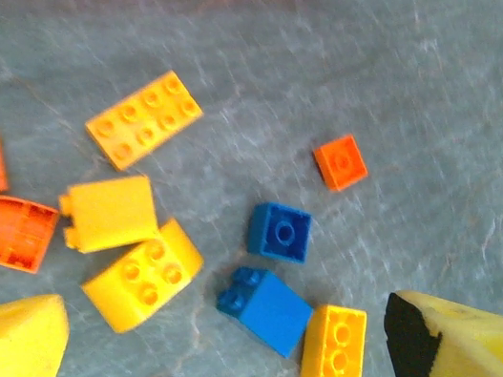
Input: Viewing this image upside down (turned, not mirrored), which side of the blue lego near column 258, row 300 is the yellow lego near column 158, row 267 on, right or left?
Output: Right
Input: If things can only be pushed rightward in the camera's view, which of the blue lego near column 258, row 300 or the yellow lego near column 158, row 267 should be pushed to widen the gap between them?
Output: The blue lego
